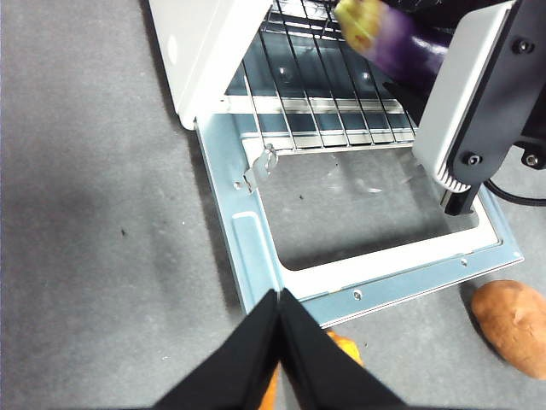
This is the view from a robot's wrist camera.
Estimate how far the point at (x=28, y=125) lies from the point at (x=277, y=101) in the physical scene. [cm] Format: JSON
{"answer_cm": 17.9}
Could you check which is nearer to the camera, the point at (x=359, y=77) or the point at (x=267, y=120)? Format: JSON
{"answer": "point at (x=267, y=120)"}
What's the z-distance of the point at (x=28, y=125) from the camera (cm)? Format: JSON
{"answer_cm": 26.2}
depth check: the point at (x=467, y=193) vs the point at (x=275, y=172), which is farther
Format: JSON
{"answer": "point at (x=275, y=172)"}
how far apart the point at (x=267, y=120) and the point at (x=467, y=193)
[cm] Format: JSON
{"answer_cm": 15.6}
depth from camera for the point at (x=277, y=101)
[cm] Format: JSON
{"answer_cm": 31.7}
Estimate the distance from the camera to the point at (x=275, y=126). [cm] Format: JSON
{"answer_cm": 30.7}
